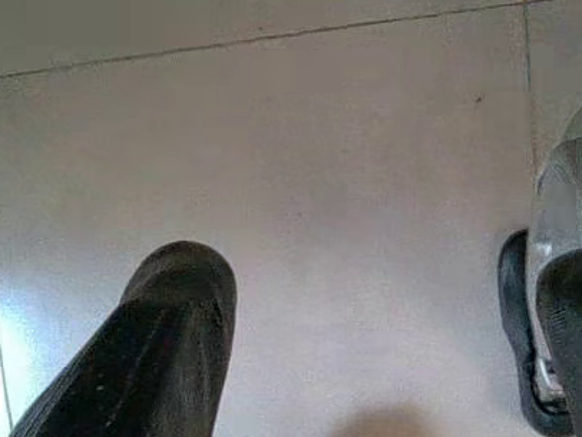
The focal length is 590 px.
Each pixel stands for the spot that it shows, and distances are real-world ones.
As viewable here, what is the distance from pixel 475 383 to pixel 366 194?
21.3cm

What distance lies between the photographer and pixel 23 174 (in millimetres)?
635

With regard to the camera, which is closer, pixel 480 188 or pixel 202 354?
pixel 202 354

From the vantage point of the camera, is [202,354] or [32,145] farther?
[32,145]

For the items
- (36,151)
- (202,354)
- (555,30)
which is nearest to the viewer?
(202,354)

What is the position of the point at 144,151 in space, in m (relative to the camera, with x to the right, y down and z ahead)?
(-0.144, -0.066, 0.600)

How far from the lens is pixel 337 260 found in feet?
1.860

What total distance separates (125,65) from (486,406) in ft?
1.596

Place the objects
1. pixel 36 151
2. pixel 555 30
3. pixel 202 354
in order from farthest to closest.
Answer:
pixel 36 151 > pixel 555 30 > pixel 202 354

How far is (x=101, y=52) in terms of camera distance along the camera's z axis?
0.602 m

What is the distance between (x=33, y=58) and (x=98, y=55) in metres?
0.070

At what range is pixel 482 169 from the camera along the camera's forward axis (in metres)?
0.530

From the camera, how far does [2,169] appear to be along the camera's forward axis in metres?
0.640

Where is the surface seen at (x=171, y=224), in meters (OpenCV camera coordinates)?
(-0.118, 0.006, 0.600)

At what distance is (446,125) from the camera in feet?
1.753

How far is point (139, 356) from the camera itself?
0.068m

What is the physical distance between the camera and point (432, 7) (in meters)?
0.531

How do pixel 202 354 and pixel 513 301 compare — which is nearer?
pixel 202 354

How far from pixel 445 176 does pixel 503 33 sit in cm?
13.9

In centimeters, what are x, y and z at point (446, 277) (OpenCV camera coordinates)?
(14.9, 5.6, 54.5)

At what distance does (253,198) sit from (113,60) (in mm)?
193

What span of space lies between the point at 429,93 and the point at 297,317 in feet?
0.820

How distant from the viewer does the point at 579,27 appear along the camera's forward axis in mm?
504
